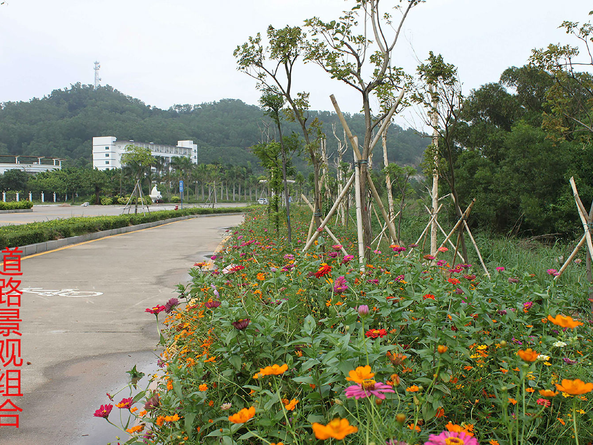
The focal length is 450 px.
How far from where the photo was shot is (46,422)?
2318 mm

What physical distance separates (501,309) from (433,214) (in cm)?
342

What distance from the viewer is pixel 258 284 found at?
115 inches

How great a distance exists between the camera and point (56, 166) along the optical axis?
68581mm

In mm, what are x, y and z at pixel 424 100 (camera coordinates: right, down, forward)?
(1475, -1400, 5139)

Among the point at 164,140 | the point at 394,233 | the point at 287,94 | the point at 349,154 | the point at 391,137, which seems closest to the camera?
the point at 394,233

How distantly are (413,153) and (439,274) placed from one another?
79.1 feet

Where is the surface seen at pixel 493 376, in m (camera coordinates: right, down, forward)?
(0.83, 0.65, 1.86)

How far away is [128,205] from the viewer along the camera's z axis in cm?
1894

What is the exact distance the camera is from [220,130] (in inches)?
2777

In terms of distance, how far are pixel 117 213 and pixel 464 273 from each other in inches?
823

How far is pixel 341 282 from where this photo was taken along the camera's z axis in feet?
7.25

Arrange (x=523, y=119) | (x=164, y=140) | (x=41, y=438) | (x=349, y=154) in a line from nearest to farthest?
1. (x=41, y=438)
2. (x=523, y=119)
3. (x=349, y=154)
4. (x=164, y=140)

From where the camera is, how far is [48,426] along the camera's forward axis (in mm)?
2286

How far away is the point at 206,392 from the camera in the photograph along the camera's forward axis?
1.82 meters

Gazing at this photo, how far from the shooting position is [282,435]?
1.39 meters

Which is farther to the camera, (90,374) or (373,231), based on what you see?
(373,231)

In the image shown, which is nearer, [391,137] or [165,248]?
[165,248]

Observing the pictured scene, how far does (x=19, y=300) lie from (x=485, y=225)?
26.3 feet

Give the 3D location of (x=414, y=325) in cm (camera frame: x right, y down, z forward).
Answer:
(51, 45, 194)

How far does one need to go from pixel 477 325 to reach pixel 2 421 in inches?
94.2

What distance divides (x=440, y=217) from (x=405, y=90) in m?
6.02

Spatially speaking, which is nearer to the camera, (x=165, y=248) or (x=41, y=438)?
(x=41, y=438)
